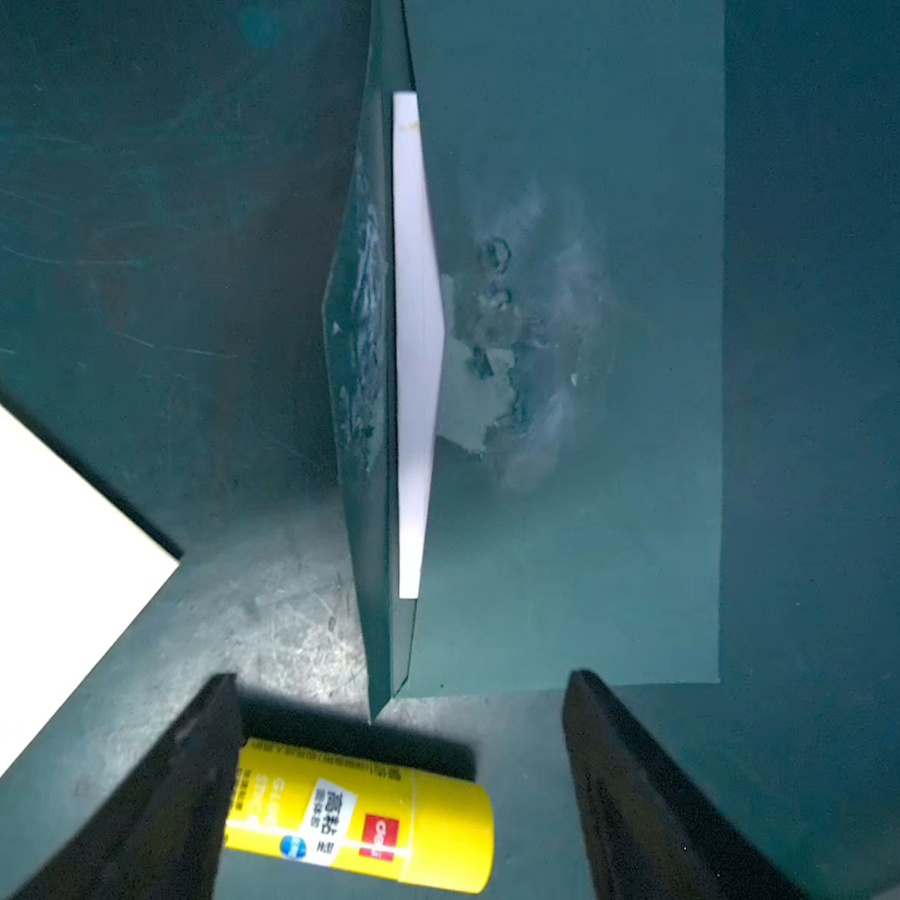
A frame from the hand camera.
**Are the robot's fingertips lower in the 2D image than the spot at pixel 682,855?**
no

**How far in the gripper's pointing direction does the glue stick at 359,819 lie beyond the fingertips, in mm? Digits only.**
24

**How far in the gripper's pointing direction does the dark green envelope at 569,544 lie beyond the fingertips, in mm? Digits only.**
76

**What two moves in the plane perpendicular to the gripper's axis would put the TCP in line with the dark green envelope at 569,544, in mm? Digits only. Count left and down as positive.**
-55, 25

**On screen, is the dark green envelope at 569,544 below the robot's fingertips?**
no

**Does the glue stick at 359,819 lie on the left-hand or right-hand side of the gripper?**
left

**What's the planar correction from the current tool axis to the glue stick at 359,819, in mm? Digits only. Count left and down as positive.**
15, 79

